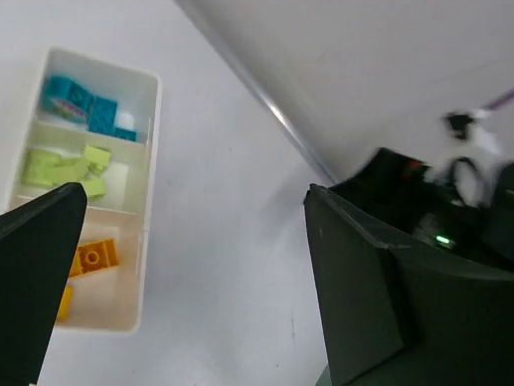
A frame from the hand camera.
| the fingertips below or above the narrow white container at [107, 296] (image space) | above |
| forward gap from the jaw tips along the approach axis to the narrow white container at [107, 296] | 7.5 cm |
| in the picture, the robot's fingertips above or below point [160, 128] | below |
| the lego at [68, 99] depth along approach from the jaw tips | 27.1 cm |
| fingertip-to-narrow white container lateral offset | left by 10.7 cm |
